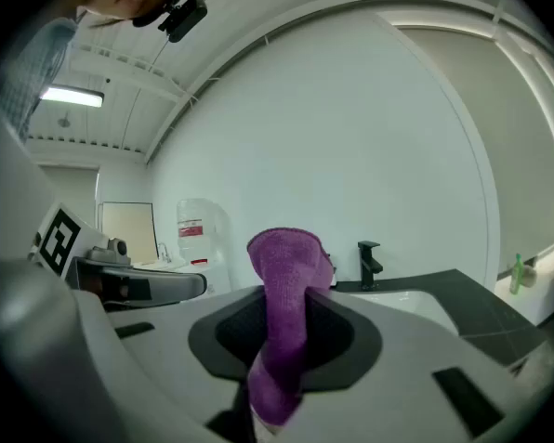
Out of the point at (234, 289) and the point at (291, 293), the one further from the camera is the point at (234, 289).
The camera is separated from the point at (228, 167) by 37.3 in.
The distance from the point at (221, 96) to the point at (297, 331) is 65.4 in.
